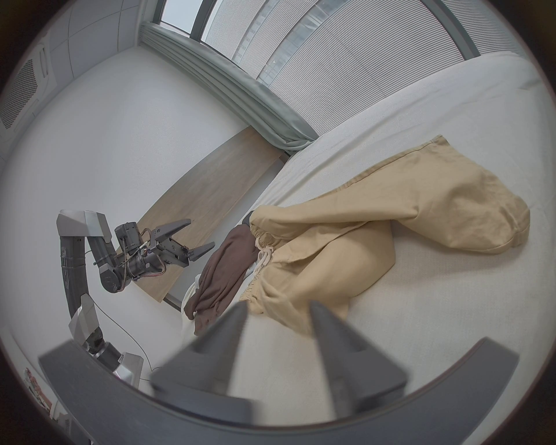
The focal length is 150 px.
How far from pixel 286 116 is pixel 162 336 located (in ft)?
5.625

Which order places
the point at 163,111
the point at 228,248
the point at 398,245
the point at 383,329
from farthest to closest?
the point at 163,111 > the point at 228,248 > the point at 398,245 > the point at 383,329

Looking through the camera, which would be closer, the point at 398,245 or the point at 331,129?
the point at 398,245

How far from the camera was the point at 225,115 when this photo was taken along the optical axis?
43.00 inches

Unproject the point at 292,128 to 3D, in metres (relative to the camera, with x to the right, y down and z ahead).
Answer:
(0.114, -0.746, 1.069)

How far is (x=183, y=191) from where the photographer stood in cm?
84.1

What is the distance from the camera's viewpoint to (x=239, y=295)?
0.335 m

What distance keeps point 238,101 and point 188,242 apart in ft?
3.721

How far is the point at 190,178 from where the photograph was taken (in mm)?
874

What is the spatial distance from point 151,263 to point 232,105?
1.340m

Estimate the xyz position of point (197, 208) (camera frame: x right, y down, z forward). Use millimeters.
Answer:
(-503, -91, 867)

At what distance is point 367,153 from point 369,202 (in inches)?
11.20

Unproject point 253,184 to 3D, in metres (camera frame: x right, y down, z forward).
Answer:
(-0.183, -0.283, 1.083)

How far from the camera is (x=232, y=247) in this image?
1.552 ft

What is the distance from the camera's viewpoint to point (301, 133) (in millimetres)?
1084

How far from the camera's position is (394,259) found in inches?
5.14

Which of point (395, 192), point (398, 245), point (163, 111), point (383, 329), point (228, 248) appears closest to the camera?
point (383, 329)

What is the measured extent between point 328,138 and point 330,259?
34.85 inches

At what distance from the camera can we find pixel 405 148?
217 mm

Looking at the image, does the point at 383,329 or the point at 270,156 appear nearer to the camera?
the point at 383,329

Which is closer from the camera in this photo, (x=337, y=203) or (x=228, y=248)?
(x=337, y=203)

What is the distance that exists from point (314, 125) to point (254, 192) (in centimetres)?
74.1

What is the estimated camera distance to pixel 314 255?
0.159 meters
